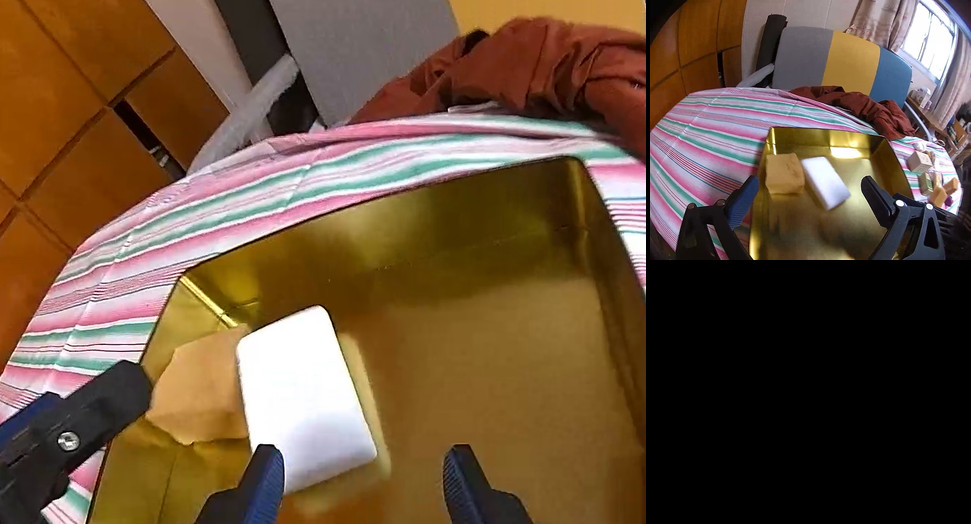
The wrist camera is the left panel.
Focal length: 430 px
**As seen in the photo, which lies farther from the camera: the spot at (x=549, y=158) or the spot at (x=181, y=22)? Tell me briefly.**
It would be the spot at (x=181, y=22).

**How far is the white sponge at (x=302, y=390) to the spot at (x=23, y=439)? Tell me briefly.**
5.7 inches or so.

**Estimate depth: the spot at (x=189, y=202). Tell me briefly.**
Estimated at 22.2 inches.

**How far does the white sponge at (x=302, y=390) lie from the point of view of this shot? Tell me briefly.**
Somewhere near 8.3 inches.

**Need the farther of the spot at (x=149, y=87) and the spot at (x=357, y=371) from the camera. Tell me briefly.**
The spot at (x=149, y=87) sits farther back.

**What is the distance between the spot at (x=549, y=158) and the spot at (x=433, y=385), measured point to point? Tell me briefly.**
Roughly 5.1 inches in a straight line.

**Could you estimate how far the spot at (x=433, y=385) is from the camera? Tell me briefly.**
Roughly 8.0 inches from the viewpoint.

